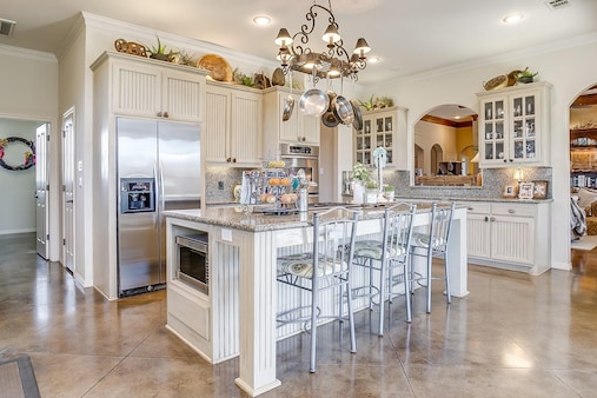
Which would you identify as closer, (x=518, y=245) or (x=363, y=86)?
(x=518, y=245)

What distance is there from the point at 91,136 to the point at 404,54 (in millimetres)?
4101

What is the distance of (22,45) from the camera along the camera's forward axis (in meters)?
4.84

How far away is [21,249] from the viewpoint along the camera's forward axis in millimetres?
6373

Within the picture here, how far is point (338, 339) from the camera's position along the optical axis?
2.85 m

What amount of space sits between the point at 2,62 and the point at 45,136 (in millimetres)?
1056

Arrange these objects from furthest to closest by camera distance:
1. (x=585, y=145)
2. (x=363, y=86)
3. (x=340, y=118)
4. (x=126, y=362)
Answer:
(x=585, y=145), (x=363, y=86), (x=340, y=118), (x=126, y=362)

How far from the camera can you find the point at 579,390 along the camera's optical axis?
2166mm

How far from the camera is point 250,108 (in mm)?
5250

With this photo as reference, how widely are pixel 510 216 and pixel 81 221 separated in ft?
16.8

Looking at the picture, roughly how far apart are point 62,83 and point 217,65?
205 centimetres

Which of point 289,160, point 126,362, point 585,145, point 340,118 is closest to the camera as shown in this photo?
point 126,362

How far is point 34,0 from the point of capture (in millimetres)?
3662

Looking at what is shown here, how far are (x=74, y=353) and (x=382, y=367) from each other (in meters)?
2.02

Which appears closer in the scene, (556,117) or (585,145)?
(556,117)

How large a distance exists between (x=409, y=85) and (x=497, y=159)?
1.99 metres

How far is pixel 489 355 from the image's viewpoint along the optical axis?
259 cm

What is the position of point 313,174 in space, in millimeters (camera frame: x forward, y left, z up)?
(5907, -235, 374)

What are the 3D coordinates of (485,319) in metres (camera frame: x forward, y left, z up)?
(3.23, -1.54, -0.99)

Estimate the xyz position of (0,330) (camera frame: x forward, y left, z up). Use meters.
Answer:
(3.03, 2.28, -1.00)

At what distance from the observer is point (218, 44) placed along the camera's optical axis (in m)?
4.95

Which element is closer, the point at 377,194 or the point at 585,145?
the point at 377,194

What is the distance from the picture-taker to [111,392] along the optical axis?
2.17 m
